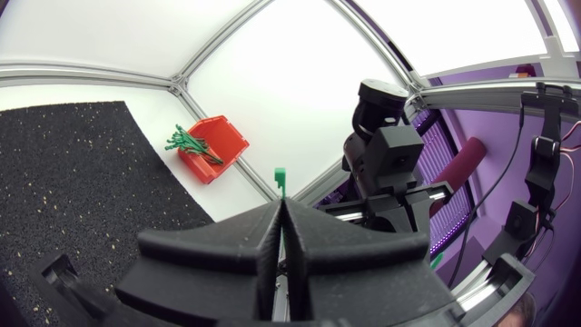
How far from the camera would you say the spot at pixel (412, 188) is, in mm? 178 mm.
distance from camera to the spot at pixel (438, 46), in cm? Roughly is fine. 44 cm.
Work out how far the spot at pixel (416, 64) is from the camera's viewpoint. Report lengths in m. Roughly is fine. 0.60 m.
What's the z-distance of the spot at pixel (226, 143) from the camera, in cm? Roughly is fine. 71 cm.
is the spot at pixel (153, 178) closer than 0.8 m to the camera Yes.
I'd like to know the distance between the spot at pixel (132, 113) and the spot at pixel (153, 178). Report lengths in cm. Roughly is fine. 23 cm.
